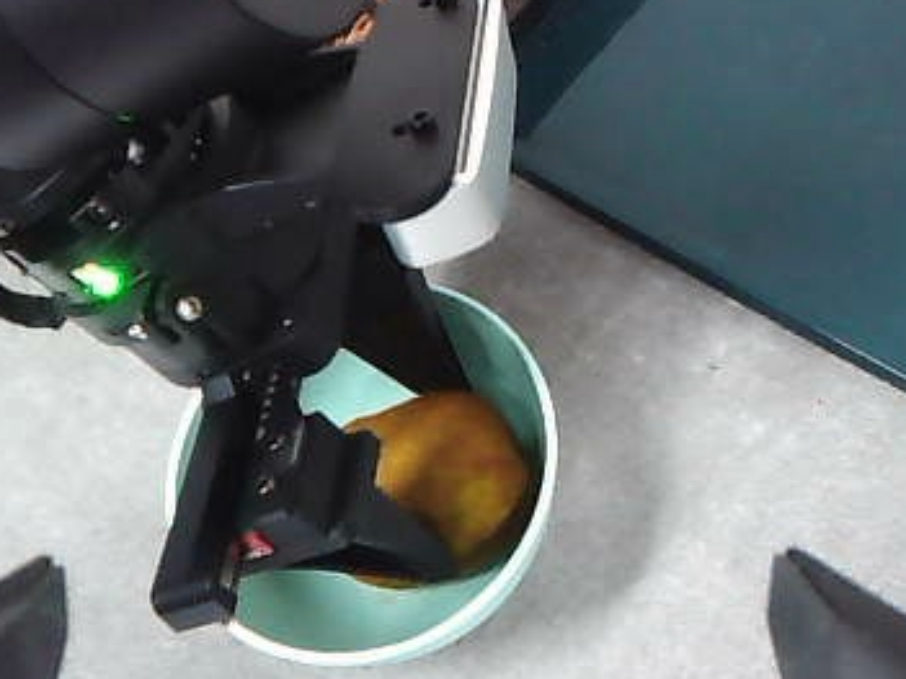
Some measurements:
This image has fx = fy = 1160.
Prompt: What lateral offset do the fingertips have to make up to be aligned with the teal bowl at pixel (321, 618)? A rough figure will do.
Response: Left: 1 in.

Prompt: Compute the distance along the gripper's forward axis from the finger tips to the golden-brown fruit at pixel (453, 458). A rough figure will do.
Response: Approximately 8 in.

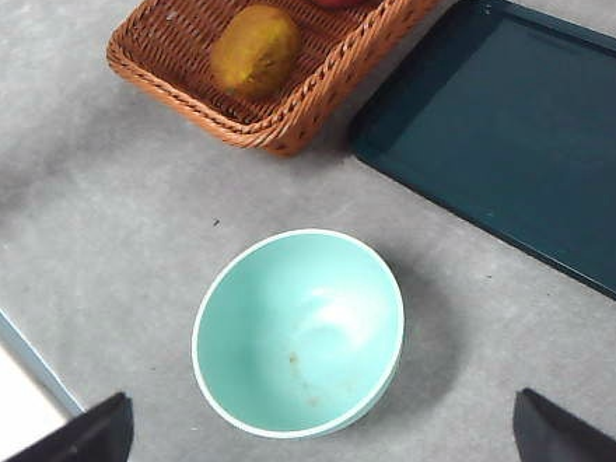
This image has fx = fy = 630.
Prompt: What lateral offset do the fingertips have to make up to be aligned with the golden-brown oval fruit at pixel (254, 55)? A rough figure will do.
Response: Left: 2 in.

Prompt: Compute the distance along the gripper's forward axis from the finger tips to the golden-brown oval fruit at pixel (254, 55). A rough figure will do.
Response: Approximately 15 in.

